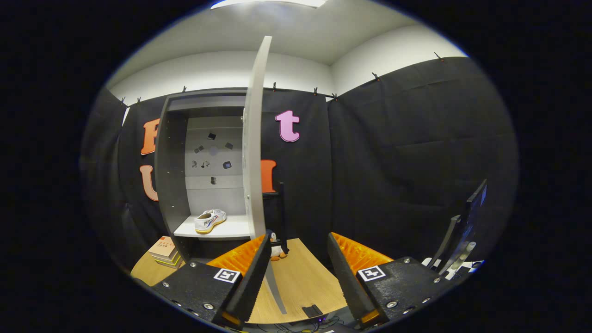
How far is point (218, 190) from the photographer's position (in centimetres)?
71.2

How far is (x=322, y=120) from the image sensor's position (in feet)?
3.897

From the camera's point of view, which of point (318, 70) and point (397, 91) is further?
point (318, 70)

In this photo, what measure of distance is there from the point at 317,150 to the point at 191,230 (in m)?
1.045

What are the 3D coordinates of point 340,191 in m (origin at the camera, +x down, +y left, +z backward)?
(0.172, -0.325, -1.181)

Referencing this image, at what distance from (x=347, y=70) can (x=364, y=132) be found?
1241 millimetres

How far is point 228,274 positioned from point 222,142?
0.817 metres

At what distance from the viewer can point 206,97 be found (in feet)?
1.404

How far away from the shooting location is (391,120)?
74.3cm

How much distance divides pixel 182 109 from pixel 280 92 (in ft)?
2.940

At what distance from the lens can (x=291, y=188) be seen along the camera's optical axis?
1.145 metres

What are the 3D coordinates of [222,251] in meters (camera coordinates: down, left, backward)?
(0.442, 0.379, -0.576)

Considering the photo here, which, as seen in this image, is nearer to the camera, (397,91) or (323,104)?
(397,91)

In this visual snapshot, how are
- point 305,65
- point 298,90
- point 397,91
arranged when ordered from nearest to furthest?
point 397,91
point 298,90
point 305,65

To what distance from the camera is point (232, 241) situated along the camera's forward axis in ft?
2.278

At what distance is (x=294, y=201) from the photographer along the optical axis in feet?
3.780

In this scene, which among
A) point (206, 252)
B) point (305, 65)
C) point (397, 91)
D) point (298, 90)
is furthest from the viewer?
point (305, 65)

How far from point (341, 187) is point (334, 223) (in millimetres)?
378

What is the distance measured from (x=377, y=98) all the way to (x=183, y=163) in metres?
1.251

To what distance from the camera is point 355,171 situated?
1.041 m

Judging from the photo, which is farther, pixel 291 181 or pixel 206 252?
pixel 291 181

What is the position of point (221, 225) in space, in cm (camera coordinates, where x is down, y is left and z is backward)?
(26.0, 33.8, -55.7)

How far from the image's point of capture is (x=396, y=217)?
730 mm
